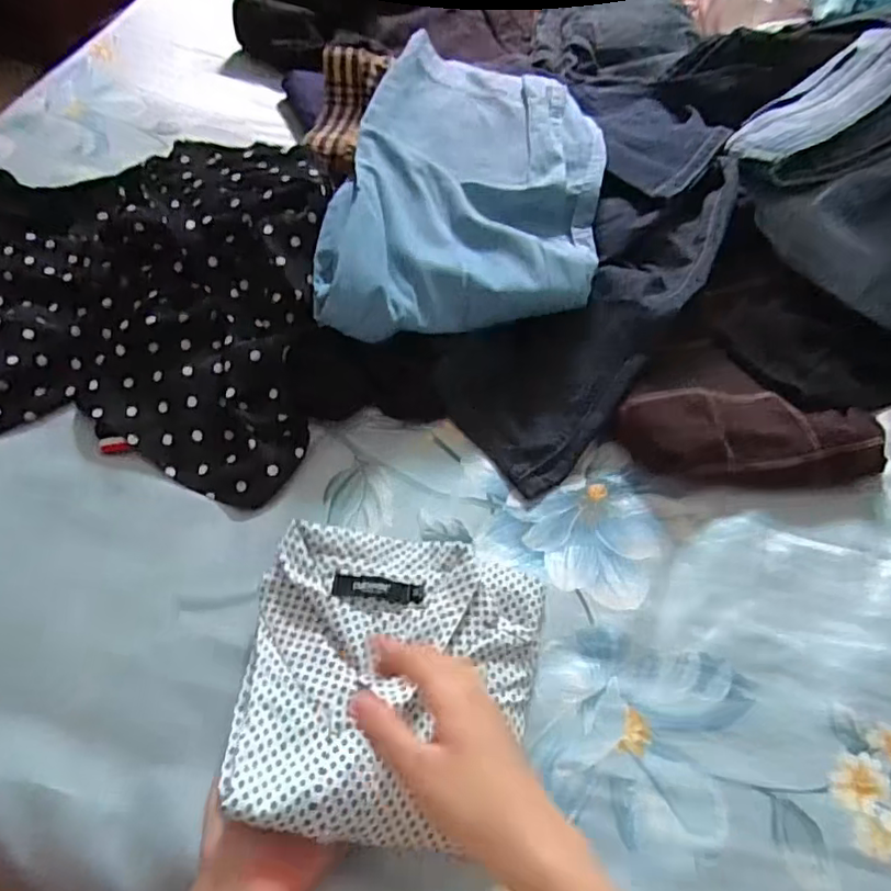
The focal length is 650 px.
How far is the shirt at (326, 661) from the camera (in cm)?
44.6
